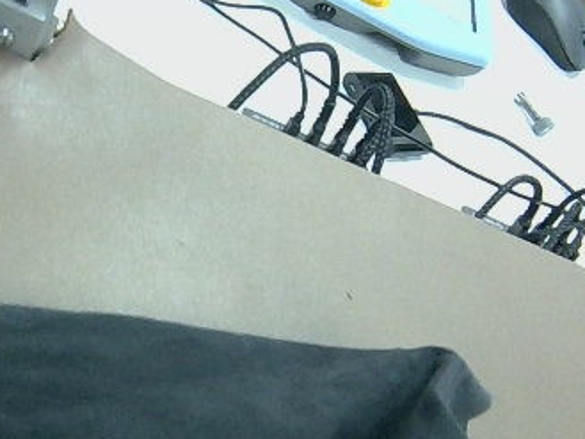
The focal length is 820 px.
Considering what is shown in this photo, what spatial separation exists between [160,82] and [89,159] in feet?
0.206

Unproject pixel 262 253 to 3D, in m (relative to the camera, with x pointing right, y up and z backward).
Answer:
(-0.013, -0.014, -0.342)

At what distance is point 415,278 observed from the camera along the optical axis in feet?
1.262

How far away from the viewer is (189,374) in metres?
0.254

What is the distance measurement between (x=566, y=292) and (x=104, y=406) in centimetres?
28.8

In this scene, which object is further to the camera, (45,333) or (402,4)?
(402,4)

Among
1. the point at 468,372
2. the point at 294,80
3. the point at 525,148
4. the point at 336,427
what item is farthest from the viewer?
the point at 525,148

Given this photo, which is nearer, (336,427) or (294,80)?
(336,427)

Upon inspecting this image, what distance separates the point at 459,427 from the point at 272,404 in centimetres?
5.5

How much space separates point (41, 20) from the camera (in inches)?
12.20

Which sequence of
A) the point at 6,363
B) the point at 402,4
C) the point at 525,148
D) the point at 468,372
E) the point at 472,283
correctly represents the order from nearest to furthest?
the point at 6,363 → the point at 468,372 → the point at 472,283 → the point at 402,4 → the point at 525,148

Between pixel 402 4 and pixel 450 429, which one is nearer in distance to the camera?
pixel 450 429

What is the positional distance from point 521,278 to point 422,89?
0.956 ft

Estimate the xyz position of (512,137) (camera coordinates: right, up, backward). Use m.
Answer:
(0.183, 0.068, -0.718)

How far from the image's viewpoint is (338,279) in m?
0.358

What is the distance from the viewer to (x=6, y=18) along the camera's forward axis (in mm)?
309

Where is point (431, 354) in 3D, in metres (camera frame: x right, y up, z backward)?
(0.046, -0.046, -0.281)

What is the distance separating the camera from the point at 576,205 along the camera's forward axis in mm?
547

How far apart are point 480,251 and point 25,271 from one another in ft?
0.771

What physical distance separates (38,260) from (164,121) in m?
0.097

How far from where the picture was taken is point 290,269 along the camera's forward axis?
0.346 m

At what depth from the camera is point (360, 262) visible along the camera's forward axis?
37.1 centimetres

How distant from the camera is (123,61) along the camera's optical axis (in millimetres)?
359
